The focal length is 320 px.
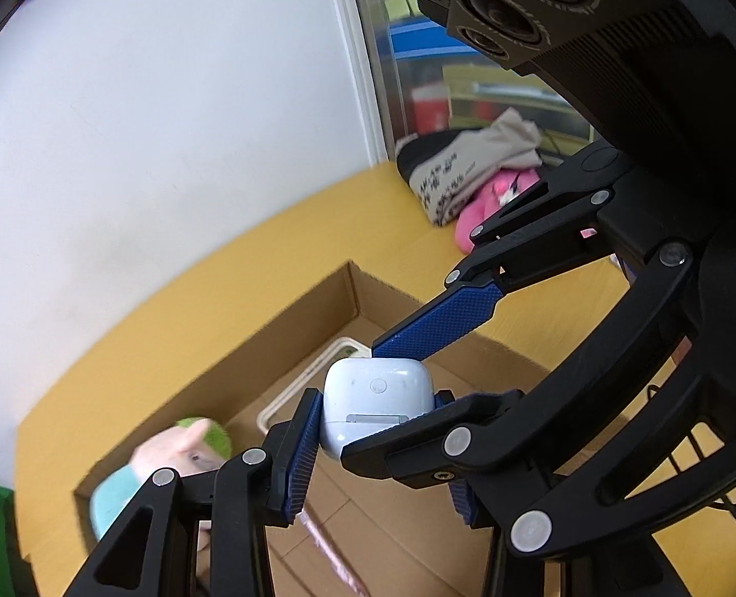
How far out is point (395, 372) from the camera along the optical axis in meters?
0.110

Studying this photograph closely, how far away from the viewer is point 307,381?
0.345 meters

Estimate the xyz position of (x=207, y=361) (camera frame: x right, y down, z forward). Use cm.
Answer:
(-24.1, 9.2, 42.1)

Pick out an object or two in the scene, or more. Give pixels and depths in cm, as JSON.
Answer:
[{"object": "open cardboard box", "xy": [299, 314], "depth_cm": 34.9}, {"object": "grey printed cloth", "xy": [463, 171], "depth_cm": 51.4}, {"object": "white earbud case", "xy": [376, 404], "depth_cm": 10.0}, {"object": "pink plush toy", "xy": [489, 202], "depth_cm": 46.5}]

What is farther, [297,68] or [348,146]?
[348,146]

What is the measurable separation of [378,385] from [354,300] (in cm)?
29.9

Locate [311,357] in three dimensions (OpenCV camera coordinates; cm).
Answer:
(-7.0, 7.2, 37.7)

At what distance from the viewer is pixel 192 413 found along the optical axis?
0.284 m

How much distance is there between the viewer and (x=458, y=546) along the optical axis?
0.191 m

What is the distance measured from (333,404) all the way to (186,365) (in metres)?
0.428

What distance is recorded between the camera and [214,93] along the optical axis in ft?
1.764

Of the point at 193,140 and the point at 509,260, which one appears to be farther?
the point at 193,140

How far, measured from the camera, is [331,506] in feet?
0.781

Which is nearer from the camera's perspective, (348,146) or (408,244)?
(408,244)

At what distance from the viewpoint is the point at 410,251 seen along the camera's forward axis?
529 millimetres

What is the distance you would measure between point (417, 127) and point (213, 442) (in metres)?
1.017

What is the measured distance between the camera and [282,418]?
314 millimetres

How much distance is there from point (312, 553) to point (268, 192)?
76.4cm
